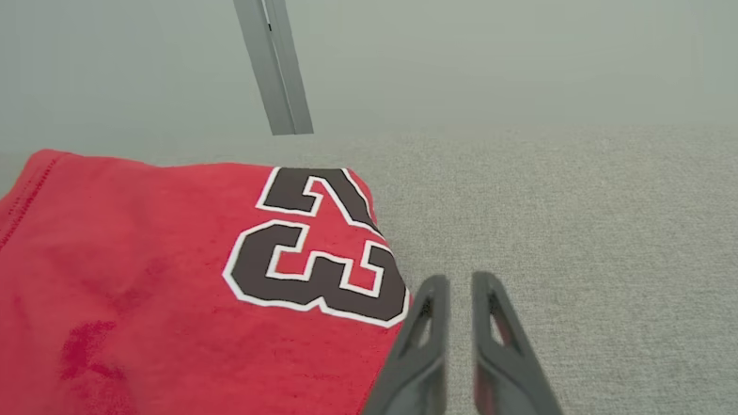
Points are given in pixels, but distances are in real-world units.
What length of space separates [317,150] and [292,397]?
0.29 metres

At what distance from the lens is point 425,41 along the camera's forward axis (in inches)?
27.98

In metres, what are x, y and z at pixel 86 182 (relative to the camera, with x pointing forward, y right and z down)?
(0.271, -0.148, -0.012)

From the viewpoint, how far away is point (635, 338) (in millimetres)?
203

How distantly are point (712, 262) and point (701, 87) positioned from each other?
0.57 metres

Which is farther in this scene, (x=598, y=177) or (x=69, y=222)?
(x=598, y=177)

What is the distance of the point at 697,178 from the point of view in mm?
320

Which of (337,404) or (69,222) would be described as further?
(69,222)

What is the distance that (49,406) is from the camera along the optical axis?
0.606 feet

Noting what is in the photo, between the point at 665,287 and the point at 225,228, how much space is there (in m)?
0.23

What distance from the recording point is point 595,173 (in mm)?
338

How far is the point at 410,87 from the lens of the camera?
750mm

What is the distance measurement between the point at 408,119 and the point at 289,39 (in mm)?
214

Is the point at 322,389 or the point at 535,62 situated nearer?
the point at 322,389

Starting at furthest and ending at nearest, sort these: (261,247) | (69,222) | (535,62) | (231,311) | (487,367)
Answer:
(535,62) → (69,222) → (261,247) → (231,311) → (487,367)

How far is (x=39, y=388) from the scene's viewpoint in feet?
0.62

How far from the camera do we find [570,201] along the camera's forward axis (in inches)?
12.09

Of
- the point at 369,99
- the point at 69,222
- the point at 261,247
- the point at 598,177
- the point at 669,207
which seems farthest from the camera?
the point at 369,99

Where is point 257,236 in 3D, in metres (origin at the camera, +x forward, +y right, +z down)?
(0.222, -0.050, 0.014)

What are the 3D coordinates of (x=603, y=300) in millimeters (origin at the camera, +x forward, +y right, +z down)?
(226, 122, 48)

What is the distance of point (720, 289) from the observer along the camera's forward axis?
22.1 cm

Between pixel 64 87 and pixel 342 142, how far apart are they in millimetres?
642

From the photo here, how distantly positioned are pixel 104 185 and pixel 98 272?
2.45 inches
